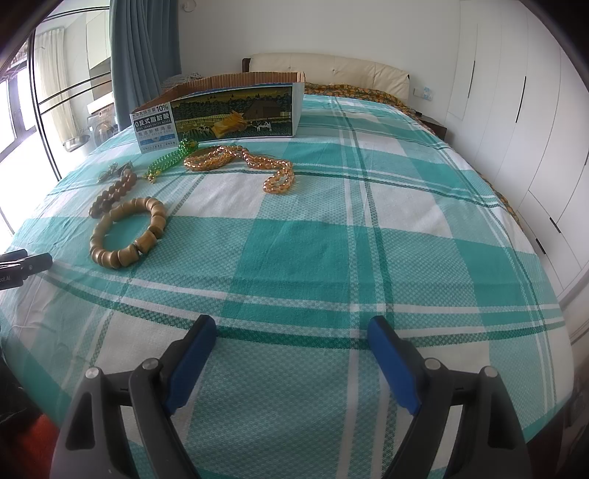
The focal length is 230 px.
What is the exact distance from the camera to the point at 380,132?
1.142 feet

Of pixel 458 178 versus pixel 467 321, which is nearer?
pixel 467 321

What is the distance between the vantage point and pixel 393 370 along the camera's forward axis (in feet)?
0.251

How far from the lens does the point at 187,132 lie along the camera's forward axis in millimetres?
293

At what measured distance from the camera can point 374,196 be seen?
0.204 meters

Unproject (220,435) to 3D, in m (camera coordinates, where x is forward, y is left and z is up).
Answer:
(0.078, 0.033, -0.085)

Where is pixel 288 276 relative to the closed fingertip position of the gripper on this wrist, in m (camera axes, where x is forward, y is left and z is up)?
(0.012, 0.002, 0.023)

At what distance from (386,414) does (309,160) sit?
0.254m

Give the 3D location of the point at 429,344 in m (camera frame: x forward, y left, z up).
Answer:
(0.107, -0.082, -0.052)

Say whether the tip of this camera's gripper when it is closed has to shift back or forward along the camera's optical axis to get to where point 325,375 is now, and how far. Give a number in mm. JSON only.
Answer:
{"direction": "back", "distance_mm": 29}

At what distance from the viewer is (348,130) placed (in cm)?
33.6

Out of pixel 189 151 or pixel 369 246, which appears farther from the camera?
pixel 189 151

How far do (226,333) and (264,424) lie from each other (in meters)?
0.053

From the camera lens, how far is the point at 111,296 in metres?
0.126

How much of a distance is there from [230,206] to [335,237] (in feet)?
0.309

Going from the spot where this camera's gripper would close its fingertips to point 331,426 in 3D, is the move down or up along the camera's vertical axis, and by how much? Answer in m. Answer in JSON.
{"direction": "down", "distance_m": 0.044}

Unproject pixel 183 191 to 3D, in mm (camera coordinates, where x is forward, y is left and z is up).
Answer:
(212, 112, 67)

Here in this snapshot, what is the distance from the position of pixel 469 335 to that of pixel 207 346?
0.158m

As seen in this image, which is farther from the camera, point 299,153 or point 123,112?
point 123,112

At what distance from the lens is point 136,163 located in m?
0.282

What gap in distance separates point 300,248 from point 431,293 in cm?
9.8

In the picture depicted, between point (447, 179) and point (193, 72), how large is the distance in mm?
2842

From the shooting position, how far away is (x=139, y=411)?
43mm

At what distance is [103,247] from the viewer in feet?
0.519

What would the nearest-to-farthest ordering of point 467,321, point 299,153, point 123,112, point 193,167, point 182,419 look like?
point 182,419
point 467,321
point 193,167
point 299,153
point 123,112

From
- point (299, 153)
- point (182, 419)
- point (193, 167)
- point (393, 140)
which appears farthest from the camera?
point (393, 140)

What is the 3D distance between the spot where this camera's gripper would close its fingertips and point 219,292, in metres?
0.047
